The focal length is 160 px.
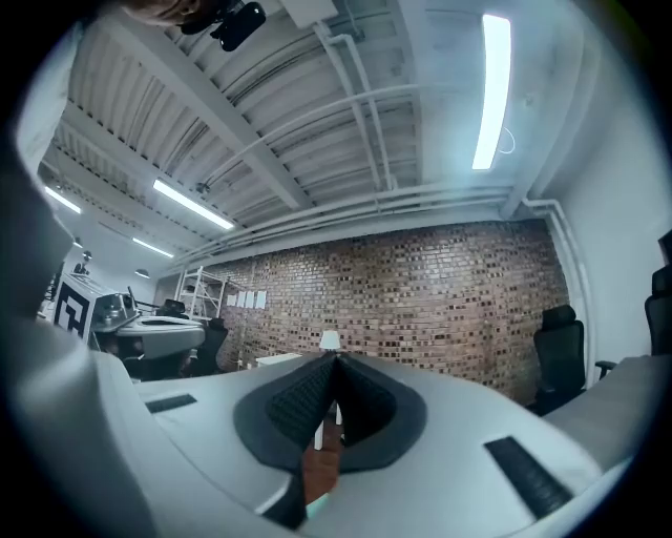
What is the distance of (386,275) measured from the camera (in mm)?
1794

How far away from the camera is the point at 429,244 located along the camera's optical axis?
1712 millimetres

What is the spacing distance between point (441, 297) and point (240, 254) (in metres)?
3.493

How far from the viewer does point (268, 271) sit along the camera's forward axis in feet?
8.274

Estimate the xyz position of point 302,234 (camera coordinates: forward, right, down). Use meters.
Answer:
(2.482, -0.523, -0.528)

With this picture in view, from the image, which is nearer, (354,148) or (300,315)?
(354,148)

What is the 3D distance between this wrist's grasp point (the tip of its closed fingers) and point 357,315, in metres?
1.757

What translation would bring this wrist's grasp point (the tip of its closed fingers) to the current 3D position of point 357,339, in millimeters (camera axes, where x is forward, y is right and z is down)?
(1569, 258, 765)

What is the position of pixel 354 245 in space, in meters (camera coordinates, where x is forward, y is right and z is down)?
(2.088, 0.256, -0.298)

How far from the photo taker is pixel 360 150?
146.4 centimetres

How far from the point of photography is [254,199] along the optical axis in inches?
84.34

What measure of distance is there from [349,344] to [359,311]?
1.298 feet

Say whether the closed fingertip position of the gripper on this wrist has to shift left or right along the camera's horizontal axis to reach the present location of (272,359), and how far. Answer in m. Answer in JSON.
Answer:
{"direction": "left", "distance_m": 0.655}

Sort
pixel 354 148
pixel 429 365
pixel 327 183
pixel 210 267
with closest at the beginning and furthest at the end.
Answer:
pixel 429 365
pixel 354 148
pixel 327 183
pixel 210 267

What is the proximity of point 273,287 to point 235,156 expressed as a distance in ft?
6.007

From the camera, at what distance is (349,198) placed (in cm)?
217.1

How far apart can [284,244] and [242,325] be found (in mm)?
1570

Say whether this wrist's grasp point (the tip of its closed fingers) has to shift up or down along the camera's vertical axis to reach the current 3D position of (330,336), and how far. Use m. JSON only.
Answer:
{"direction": "down", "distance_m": 0.647}

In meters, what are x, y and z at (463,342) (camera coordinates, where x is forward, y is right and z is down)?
(1.250, 1.305, 0.758)

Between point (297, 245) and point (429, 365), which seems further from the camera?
point (297, 245)

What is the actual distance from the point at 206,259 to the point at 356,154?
4.474 metres

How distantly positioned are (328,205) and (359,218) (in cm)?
42.8

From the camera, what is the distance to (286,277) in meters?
2.337

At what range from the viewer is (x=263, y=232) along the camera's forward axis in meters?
2.362

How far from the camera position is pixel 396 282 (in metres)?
1.728

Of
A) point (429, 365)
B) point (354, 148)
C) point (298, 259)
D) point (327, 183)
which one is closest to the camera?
point (429, 365)
